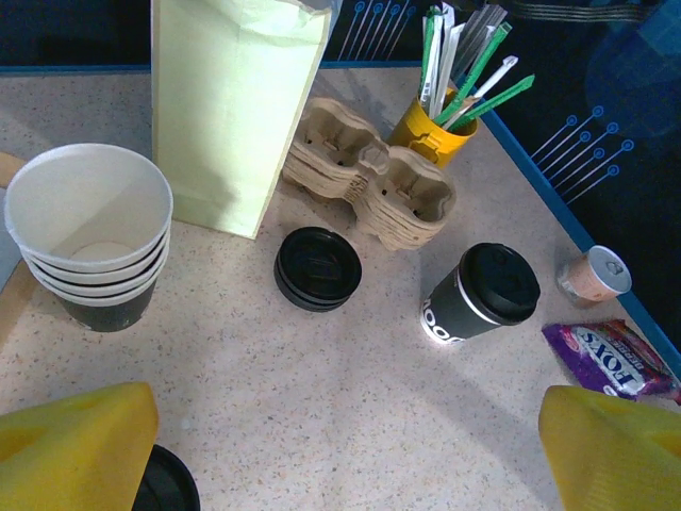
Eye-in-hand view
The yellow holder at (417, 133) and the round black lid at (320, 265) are 0.22 metres apart.
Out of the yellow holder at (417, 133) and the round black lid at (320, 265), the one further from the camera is the yellow holder.
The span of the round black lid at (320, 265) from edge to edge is 0.09 metres.
